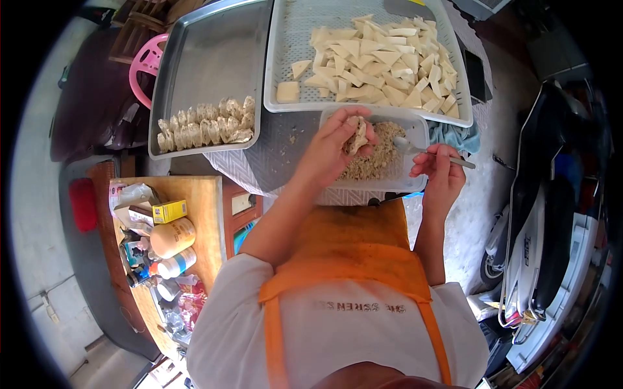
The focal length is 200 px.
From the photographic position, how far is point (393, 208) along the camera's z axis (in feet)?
1.581

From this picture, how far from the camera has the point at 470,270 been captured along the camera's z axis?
1.099 metres

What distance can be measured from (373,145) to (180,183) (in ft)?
2.046

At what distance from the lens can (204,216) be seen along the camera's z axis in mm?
599

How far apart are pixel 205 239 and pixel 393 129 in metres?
0.653

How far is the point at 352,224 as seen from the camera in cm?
41.5

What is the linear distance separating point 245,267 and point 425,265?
324mm

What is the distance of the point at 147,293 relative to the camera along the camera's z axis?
704 mm

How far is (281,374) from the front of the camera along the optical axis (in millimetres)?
125

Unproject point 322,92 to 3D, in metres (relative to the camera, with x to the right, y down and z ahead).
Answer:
(0.016, -0.237, 0.374)

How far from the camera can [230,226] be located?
0.712m

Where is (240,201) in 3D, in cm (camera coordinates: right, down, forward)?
(-33.9, -1.6, 85.8)

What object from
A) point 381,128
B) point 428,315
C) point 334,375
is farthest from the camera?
point 381,128

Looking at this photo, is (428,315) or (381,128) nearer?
(428,315)

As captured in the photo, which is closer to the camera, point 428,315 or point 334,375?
point 334,375

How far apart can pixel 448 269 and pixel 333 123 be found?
1403mm

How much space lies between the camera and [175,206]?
20.79 inches

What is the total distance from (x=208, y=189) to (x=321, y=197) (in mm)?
389

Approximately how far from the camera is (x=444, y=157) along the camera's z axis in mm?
238

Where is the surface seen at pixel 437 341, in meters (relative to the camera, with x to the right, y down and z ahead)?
(0.140, 0.157, 0.156)

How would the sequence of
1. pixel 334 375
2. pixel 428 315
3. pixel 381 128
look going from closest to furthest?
pixel 334 375
pixel 428 315
pixel 381 128

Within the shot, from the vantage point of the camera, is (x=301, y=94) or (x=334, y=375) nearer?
(x=334, y=375)

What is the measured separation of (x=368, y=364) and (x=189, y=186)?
0.688 meters
